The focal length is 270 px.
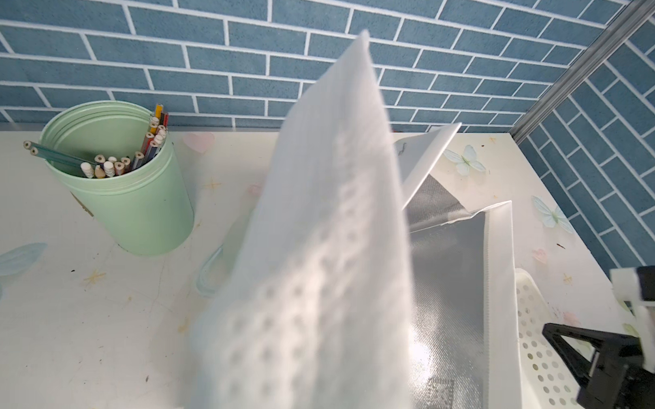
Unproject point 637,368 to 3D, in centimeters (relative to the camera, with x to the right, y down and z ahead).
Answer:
(28.9, 14.2, 23.2)

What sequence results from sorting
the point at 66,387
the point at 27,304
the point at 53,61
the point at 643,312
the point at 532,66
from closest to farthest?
the point at 643,312 < the point at 66,387 < the point at 27,304 < the point at 53,61 < the point at 532,66

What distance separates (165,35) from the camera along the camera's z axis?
40.4 centimetres

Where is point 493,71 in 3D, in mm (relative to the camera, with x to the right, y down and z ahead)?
(371, -274, 609)

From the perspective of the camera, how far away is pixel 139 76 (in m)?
0.438

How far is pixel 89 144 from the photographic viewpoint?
331mm

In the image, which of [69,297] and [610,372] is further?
[69,297]

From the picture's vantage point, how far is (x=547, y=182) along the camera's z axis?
730mm

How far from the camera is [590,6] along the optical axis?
1.768 feet

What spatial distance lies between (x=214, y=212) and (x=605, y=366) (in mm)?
517

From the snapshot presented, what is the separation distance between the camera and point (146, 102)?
18.52 inches

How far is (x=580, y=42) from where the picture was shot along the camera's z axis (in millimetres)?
604

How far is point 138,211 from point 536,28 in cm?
74.7

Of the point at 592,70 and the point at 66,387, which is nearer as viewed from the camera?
the point at 66,387

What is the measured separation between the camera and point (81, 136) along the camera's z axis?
322 millimetres

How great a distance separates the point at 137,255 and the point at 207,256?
90 mm

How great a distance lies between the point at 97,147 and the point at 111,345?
22.2 centimetres

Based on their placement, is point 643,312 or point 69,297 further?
point 69,297

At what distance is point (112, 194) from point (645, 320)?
1.698ft

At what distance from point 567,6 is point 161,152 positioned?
2.409ft

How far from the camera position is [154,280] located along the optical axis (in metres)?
0.376

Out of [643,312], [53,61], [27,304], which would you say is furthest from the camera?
[53,61]

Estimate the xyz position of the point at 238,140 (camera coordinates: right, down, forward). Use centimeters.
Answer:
(-16.9, -11.2, 53.7)
